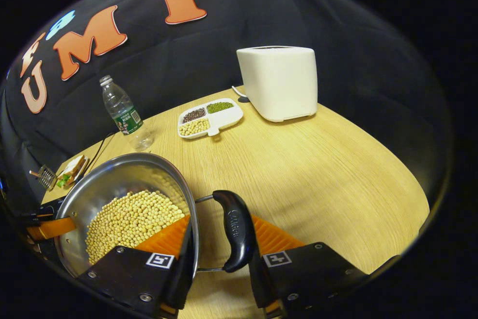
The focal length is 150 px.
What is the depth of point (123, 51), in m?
0.386
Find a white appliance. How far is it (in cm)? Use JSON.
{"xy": [278, 81], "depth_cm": 21.4}
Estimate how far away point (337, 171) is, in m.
0.159
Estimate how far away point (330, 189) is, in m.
0.145
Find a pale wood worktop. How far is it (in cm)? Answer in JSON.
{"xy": [317, 173], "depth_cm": 17.0}
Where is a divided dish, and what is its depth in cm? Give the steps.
Location: (211, 117)
Edges: (177, 129), (241, 109)
Apparent span = sqrt((241 - 177)^2 + (129 - 109)^2) = 67 px
True span ≈ 15.3 cm
Distance from the camera = focal length * true span / apparent span = 150 * 15.3 / 67 = 34.3 cm
